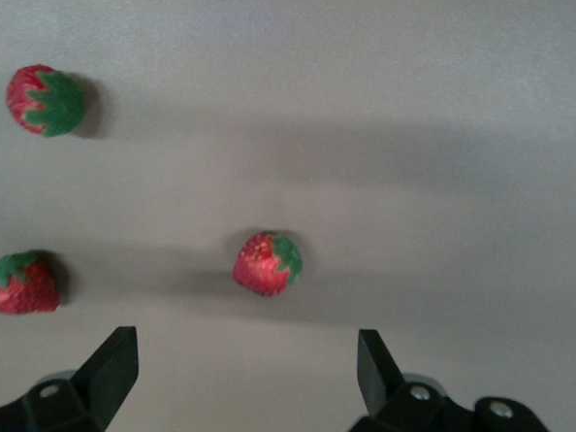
end effector approach offset of the strawberry at (268, 264): 28mm
left-right and up-down from the tool axis to the strawberry at (268, 264): right 7mm / up 25mm
